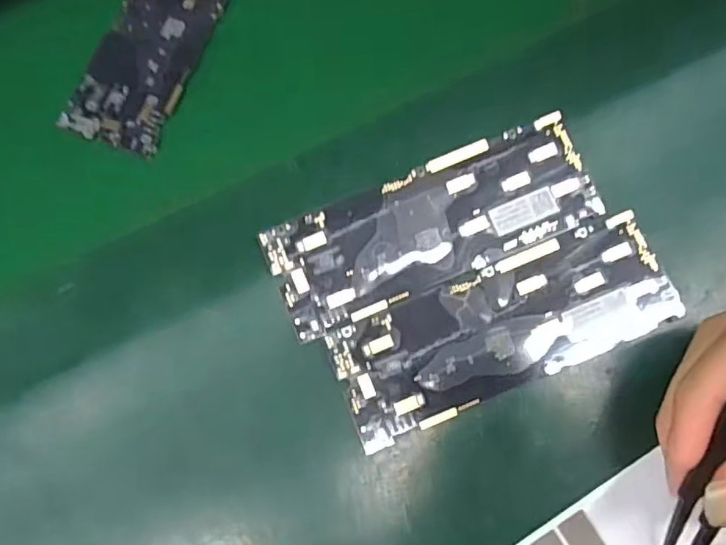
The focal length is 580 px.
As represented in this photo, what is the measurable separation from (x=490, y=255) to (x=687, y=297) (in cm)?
7.3

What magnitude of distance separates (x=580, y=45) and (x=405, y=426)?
0.532 ft

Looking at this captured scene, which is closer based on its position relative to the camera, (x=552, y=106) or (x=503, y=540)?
(x=503, y=540)

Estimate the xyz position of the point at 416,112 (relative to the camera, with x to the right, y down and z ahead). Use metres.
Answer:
(0.022, -0.064, 0.230)

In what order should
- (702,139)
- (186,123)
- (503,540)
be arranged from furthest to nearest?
(186,123), (702,139), (503,540)

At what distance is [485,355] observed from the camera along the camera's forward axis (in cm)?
20.8

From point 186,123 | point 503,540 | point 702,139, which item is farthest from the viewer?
point 186,123

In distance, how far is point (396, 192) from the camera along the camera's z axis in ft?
0.728

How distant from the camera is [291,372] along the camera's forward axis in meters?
0.219

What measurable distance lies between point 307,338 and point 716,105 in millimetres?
183

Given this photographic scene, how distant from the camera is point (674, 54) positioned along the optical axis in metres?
0.223

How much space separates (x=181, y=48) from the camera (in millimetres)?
261

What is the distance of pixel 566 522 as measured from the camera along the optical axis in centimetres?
19.4

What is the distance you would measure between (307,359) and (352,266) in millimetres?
38

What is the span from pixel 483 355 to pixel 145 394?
0.415 ft

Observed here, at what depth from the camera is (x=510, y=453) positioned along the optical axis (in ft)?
0.661

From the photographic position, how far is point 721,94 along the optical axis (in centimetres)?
21.9

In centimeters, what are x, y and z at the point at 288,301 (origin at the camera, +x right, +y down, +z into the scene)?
(-2.8, 1.1, 22.0)

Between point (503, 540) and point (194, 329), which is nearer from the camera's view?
point (503, 540)

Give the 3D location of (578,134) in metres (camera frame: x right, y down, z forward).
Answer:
(0.084, -0.053, 0.220)

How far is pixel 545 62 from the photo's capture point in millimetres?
222

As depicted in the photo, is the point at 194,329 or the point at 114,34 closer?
the point at 194,329

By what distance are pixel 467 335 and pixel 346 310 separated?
1.79 inches
